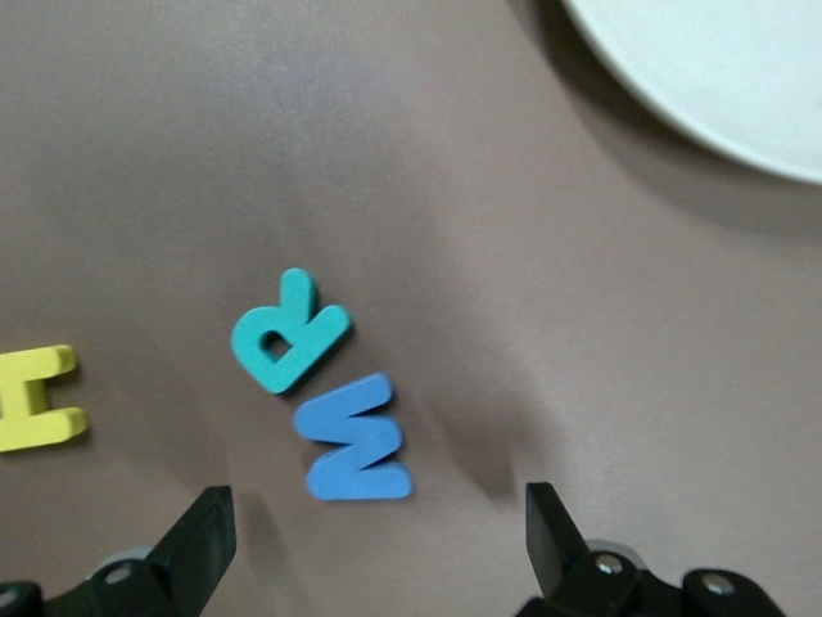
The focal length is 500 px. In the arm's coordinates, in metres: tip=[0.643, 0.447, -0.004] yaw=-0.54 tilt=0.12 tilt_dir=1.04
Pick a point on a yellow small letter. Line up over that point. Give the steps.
Yellow small letter: pixel (30, 424)
Where the gripper would land: (381, 491)
Offset right in the picture ≈ -0.106 m
Offset up in the picture ≈ 0.026 m
Picture right, in the arm's axes = (cos(yaw), sin(yaw)) = (cos(-0.54), sin(-0.54)) = (0.858, -0.514)
Picture up, in the arm's axes = (-sin(yaw), cos(yaw)) = (0.514, 0.858)
Move = offset right × picture right + offset up × picture up = -0.106 × (0.858, -0.514) + 0.026 × (0.514, 0.858) = (-0.078, 0.077) m
Goal = tip + move = (0.643, 0.447) + (-0.078, 0.077) = (0.565, 0.524) m
Distance to move = √((-0.078)² + 0.077²) = 0.110 m
Lined up before the move (within 0.02 m)? 0.110 ≥ 0.02, so no
